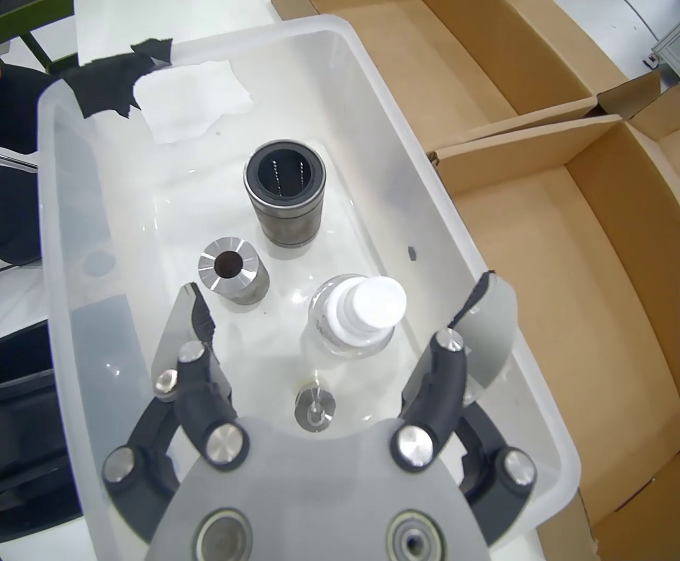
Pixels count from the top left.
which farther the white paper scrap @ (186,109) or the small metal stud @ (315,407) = white paper scrap
